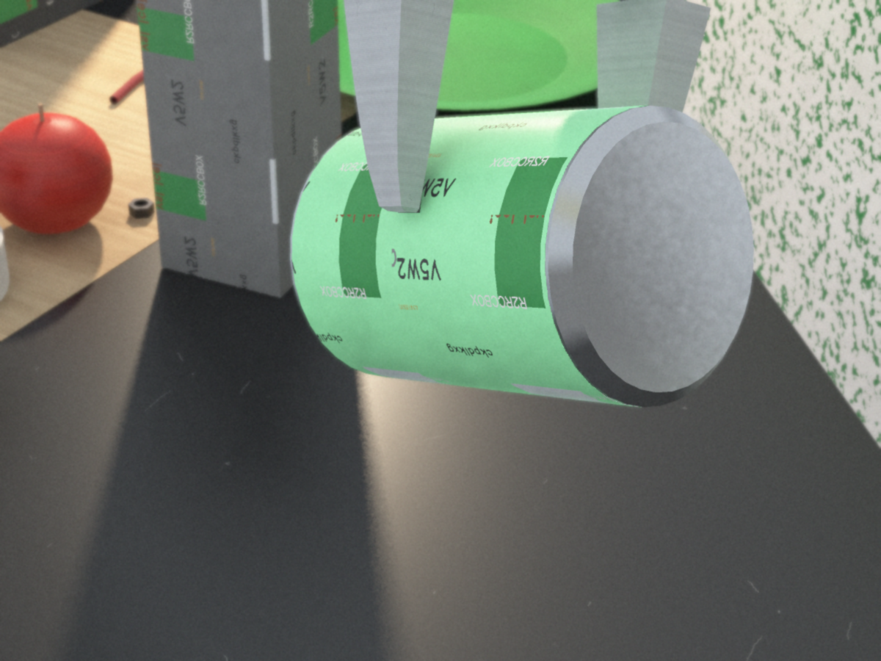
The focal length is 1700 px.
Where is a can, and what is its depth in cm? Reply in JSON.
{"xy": [534, 257], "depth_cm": 39.8}
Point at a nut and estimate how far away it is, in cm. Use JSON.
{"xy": [141, 208], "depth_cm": 97.9}
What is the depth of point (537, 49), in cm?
118.0
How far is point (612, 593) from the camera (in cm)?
71.7
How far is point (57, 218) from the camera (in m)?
0.938
